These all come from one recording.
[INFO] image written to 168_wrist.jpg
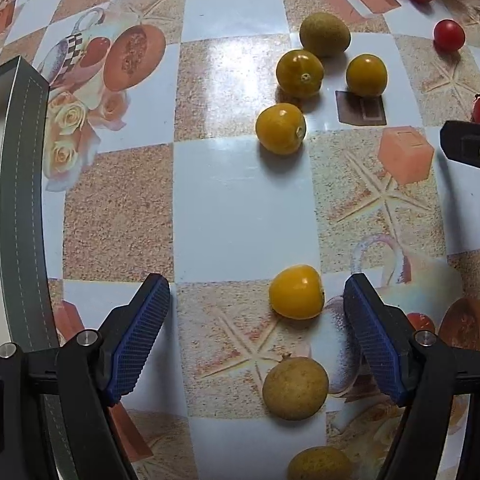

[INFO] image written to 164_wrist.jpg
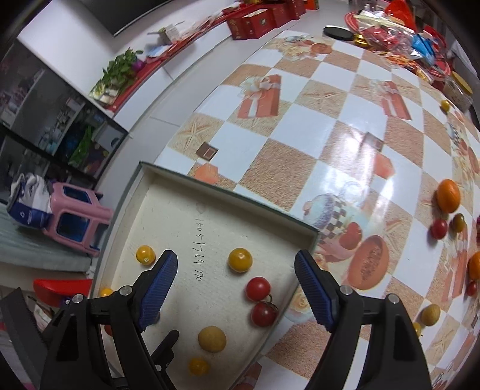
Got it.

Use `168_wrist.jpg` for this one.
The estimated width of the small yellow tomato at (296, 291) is 0.021 m.
